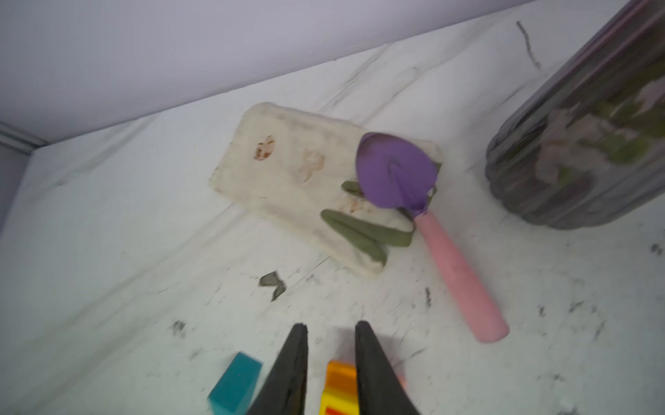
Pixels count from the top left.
<question>Depth-wise, the spot at [519, 134] or the spot at [508, 234]: which comes first?</question>
<answer>the spot at [519, 134]</answer>
<question>Give me the range from the camera to the spot at [271, 182]. Round it. Write numbers in words.</question>
<answer>eleven inches</answer>
<question>Distance of the tower at [339, 388] from the lens? Round it. Write numbers in words.</question>
<answer>seven inches</answer>
<question>Length of the straight line joining the spot at [508, 234] and the tower at [339, 388]? Round it. Write numbers in words.</question>
<answer>seven inches</answer>
<question>Which of the spot at [227, 160] and the spot at [562, 110] is the camera farther from?</question>
<answer>the spot at [227, 160]</answer>
<question>What distance is the spot at [543, 179] from the camera at? Round it. Write numbers in words.</question>
<answer>six inches</answer>
<question>Tell me how far into the scene the spot at [151, 277] sits, measured from the camera. Round it. Write numbers in words.</question>
<answer>twelve inches</answer>
